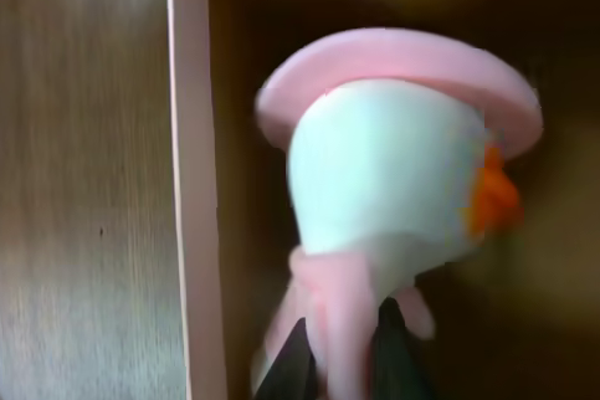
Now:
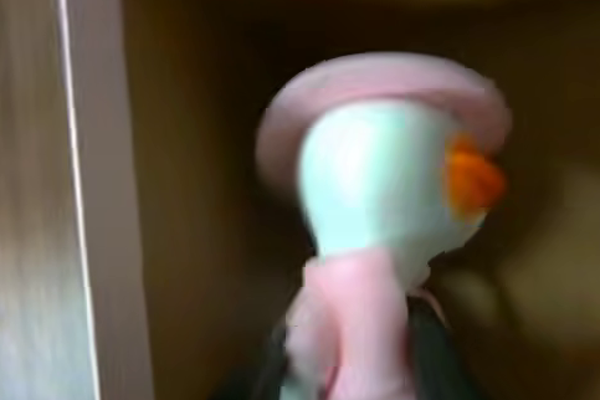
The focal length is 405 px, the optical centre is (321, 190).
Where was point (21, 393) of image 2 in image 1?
[31, 390]
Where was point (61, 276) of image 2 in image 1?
[72, 276]
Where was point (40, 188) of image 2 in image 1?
[51, 195]
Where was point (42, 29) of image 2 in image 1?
[55, 48]
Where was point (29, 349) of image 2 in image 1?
[38, 348]
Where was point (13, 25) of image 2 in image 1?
[26, 45]
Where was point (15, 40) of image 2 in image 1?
[29, 58]
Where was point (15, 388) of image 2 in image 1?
[24, 385]
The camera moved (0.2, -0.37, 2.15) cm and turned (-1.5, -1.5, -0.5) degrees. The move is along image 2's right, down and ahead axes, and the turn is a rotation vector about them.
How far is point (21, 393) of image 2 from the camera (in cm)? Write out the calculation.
Match in image 1: (31, 390)
Lens distortion: small
Corrected for the turn = (31, 390) rotated by (1.5, 1.5, 0.5) degrees = (49, 371)
Shift in x = 49 - 21 = 28 px
Pixels from centre = 49 - 321 = -272 px
Depth = (focal length · move right - pixels from centre · move ahead) / shift = (405 · 0.2 - (-272) · 2.15) / 28 = (81 - (-584.8)) / 28 = 665.8 / 28 = 23.8 cm
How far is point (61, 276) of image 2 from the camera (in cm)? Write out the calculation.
Match in image 1: (72, 276)
Lens distortion: small
Corrected for the turn = (72, 276) rotated by (1.5, 1.5, 0.5) degrees = (87, 262)
Shift in x = 87 - 61 = 26 px
Pixels from centre = 87 - 321 = -234 px
Depth = (focal length · move right - pixels from centre · move ahead) / shift = (405 · 0.2 - (-234) · 2.15) / 26 = (81 - (-503.1)) / 26 = 584.1 / 26 = 22.5 cm
